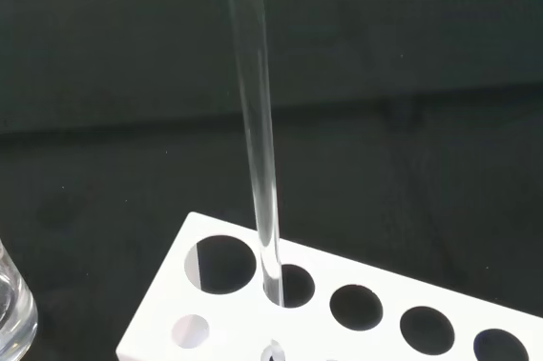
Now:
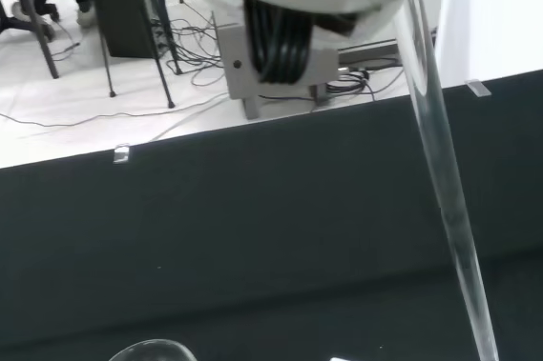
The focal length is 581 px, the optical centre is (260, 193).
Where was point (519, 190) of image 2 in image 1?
[457, 18]
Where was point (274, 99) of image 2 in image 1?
out of view
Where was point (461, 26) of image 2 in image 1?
out of view
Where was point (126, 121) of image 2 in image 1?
out of view
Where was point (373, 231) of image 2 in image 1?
[276, 52]
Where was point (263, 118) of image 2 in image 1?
out of view
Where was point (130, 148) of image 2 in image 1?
out of view
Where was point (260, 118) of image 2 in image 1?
out of view
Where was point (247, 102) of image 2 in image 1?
out of view
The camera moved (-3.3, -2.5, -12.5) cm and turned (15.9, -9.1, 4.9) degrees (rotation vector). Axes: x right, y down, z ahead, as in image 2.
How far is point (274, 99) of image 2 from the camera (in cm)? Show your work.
In image 1: out of view, so can't triangulate
Depth ~ 244.3 cm
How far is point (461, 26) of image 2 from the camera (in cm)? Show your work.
In image 1: out of view, so can't triangulate
Depth ~ 144.3 cm
